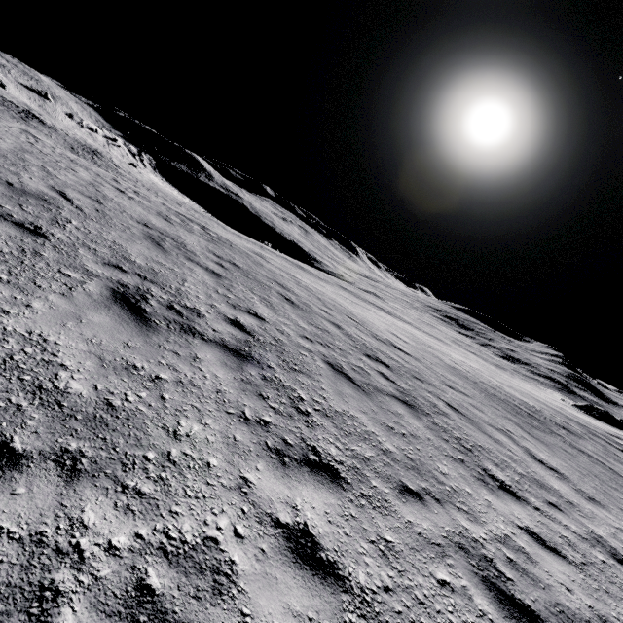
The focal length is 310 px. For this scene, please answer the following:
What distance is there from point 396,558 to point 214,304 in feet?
16.7

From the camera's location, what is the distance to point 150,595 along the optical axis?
5.79 ft

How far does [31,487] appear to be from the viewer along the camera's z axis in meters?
1.96

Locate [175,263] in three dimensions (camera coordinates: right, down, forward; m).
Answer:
(-3.24, -1.15, 7.44)

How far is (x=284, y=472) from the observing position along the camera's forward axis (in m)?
3.19

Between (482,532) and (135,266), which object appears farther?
(135,266)

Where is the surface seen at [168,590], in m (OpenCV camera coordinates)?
(-0.84, 1.64, 1.83)

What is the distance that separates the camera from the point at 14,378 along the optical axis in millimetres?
2572

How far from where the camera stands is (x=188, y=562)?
2012 mm

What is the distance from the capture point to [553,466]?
8.34 meters

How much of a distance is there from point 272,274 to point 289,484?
10057 mm

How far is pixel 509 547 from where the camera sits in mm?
3965

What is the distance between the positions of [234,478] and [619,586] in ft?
19.1

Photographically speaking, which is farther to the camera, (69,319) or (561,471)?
(561,471)

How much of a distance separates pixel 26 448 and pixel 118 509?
78 cm

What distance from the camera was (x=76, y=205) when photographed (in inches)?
289

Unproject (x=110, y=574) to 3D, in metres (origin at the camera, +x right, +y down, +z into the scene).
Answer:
(-1.13, 1.49, 1.76)

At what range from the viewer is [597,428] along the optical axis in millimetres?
22562

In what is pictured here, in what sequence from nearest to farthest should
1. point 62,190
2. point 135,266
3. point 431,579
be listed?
point 431,579, point 135,266, point 62,190

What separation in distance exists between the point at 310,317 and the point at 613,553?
304 inches

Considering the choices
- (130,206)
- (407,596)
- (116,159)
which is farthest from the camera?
(116,159)

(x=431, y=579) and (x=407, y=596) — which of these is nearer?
(x=407, y=596)

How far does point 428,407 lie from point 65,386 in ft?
23.3
